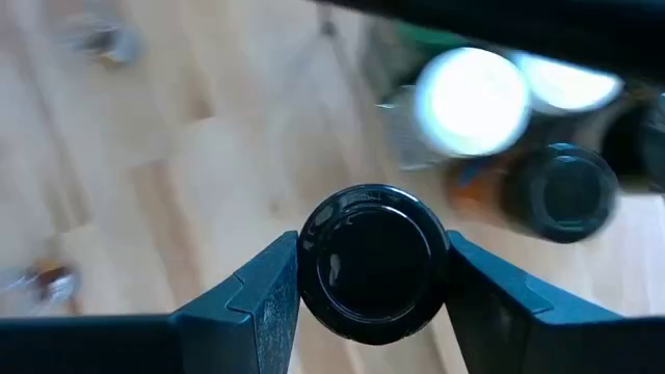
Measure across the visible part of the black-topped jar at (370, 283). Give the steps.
True span ≈ 4.5 cm
Edge pixels: (364, 344), (380, 184)
Span in pixels = √((380 - 364)² + (344 - 184)²) = 161 px
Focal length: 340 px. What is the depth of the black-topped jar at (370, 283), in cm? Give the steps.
Depth = focal length × true span / span in pixels = 340 × 4.5 / 161 = 9.5 cm
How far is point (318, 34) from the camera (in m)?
0.290
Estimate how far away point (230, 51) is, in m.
0.290
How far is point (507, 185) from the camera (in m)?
0.163
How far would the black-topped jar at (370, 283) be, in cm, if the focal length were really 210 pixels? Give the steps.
Depth = focal length × true span / span in pixels = 210 × 4.5 / 161 = 5.9 cm
